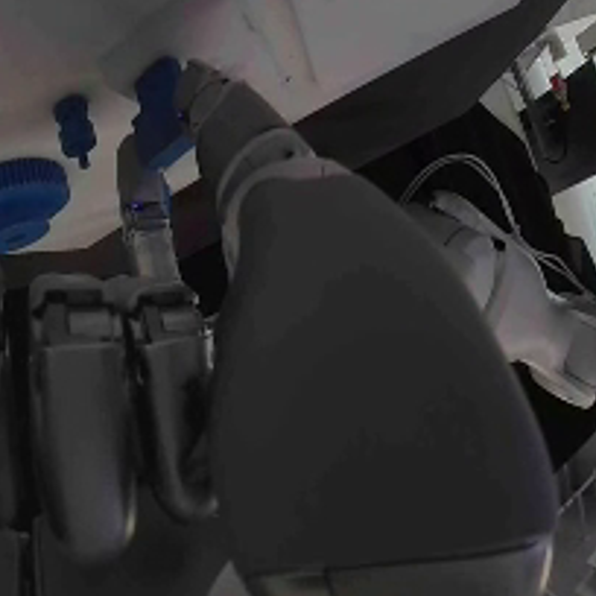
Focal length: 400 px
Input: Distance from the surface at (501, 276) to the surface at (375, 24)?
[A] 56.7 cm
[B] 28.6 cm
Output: B
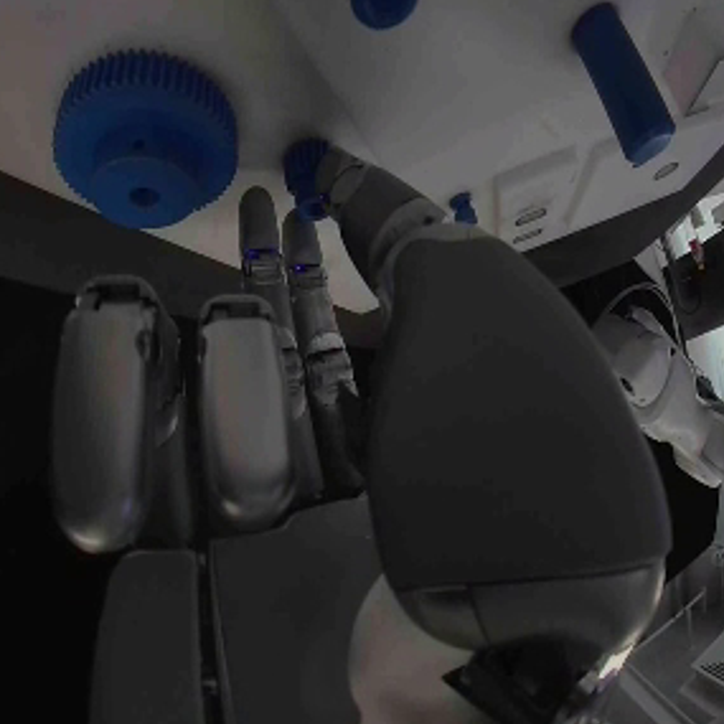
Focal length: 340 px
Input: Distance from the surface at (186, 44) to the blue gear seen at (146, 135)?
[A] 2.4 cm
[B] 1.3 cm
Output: A
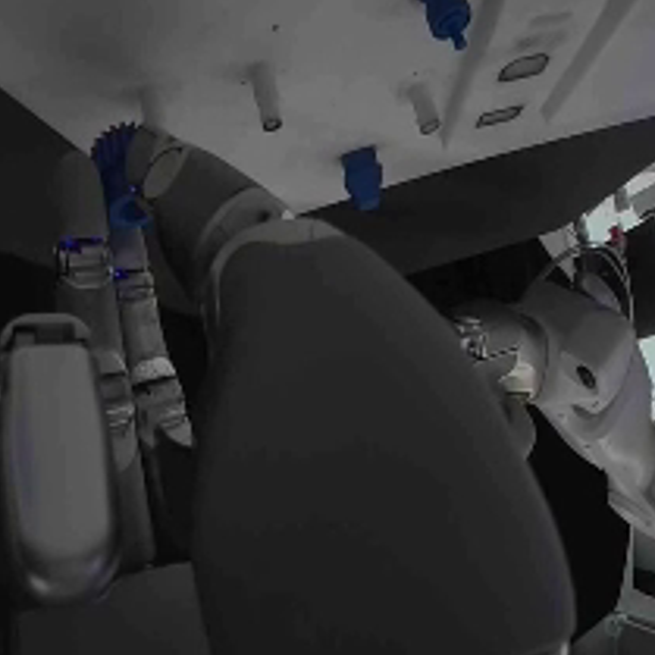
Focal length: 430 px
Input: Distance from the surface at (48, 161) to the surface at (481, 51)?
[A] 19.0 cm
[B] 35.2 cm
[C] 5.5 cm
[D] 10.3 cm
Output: A
